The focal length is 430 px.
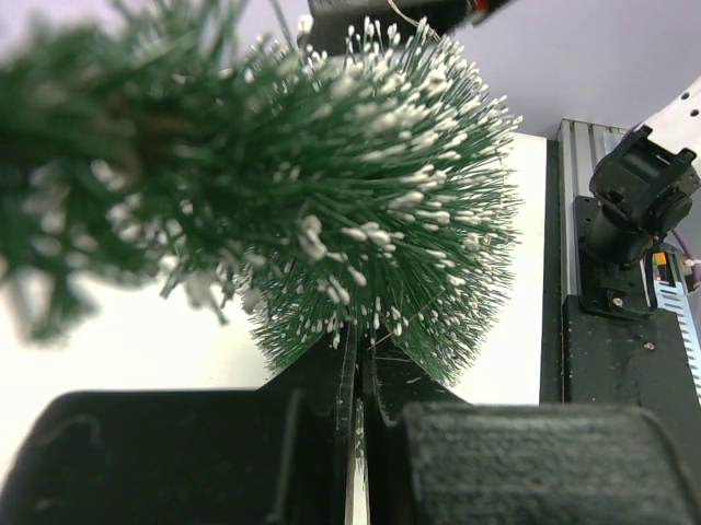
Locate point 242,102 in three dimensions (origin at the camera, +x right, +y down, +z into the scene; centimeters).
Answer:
(-2.2, -3.2, 8.4)

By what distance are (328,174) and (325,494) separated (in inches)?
2.47

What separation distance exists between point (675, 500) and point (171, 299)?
0.495 m

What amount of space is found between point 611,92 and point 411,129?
742mm

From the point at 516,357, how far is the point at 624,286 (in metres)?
0.164

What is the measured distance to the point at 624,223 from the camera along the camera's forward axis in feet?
1.472

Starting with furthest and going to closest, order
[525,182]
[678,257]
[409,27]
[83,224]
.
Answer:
1. [525,182]
2. [678,257]
3. [409,27]
4. [83,224]

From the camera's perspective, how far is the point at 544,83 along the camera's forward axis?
2.279 ft

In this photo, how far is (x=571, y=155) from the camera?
0.662 meters

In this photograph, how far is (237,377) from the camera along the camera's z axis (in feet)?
1.344

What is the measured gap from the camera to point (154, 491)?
0.030 meters

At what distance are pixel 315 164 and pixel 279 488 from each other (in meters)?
0.071

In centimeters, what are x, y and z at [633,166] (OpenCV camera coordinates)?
(27.0, -9.4, 41.1)

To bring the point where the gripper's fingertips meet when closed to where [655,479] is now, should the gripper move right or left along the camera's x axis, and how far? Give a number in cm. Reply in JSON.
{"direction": "right", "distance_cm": 2.0}

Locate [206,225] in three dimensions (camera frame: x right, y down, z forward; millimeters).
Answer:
(-30, -8, 87)

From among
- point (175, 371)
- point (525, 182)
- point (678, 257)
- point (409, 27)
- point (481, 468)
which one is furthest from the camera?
point (525, 182)

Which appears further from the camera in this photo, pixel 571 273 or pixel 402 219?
pixel 571 273

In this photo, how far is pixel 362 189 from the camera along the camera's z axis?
98 millimetres

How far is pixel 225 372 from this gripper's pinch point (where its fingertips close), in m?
0.306

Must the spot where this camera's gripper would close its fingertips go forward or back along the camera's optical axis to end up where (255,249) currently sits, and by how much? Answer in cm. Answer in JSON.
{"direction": "back", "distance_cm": 5.7}

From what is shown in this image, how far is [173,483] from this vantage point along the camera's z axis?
0.030 m

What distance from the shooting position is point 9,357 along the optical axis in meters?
0.421

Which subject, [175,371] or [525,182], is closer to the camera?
[175,371]

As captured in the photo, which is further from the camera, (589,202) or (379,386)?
(589,202)

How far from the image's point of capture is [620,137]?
697 millimetres

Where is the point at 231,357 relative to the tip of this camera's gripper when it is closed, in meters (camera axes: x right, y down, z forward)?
(-0.124, 0.074, 0.275)

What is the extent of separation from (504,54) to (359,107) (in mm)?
699
